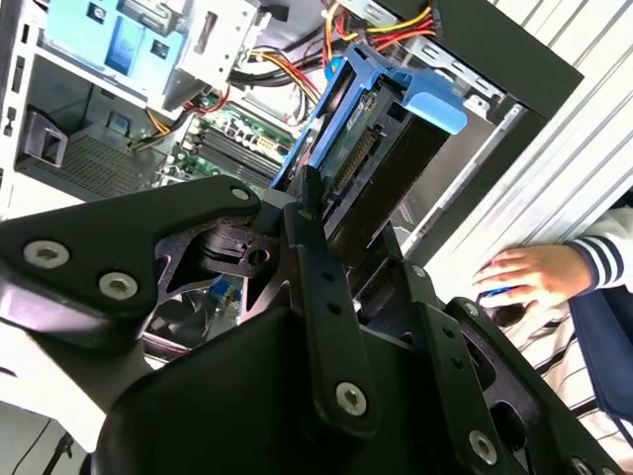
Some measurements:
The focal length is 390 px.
Using depth, how far is pixel <84, 368> from pixel <572, 284>? Reply in plain English. Answer: Around 0.577 m, point to point.
Straight-line distance, pixel <447, 68> to pixel <355, 339>? Reply in plain English. Answer: Roughly 0.249 m.
Which is closer to the camera if you compare pixel <483, 439> and pixel <447, 68>? Reply in plain English. Answer: pixel <483, 439>
How far is pixel <406, 272> from where the picture was taken? Reply in plain English. Answer: 0.123 m from the camera.
For this photo, is pixel <572, 284> or pixel <355, 339> closer to the camera? Reply in plain English. Answer: Pixel <355, 339>, it seems.
What depth does the camera see pixel <33, 43> at? Reply in plain English. Answer: Around 0.260 m.
Need depth of pixel <84, 368> from the camera. Reply in plain English. Answer: 0.064 m from the camera.
How far is pixel <33, 43> located from pixel <406, 272>? Reply in plain English. Answer: Best guess: 0.293 m.
